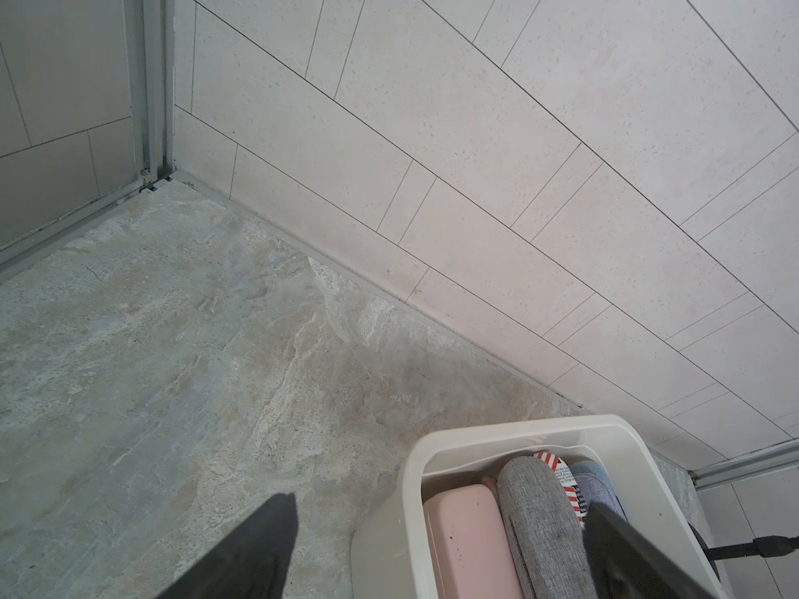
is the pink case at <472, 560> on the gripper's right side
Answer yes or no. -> Yes
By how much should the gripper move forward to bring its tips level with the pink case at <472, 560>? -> 81 mm
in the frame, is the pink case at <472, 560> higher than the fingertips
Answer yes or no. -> No
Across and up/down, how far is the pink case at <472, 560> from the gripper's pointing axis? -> Right by 21 mm and down by 173 mm
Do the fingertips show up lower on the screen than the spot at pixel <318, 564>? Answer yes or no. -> No
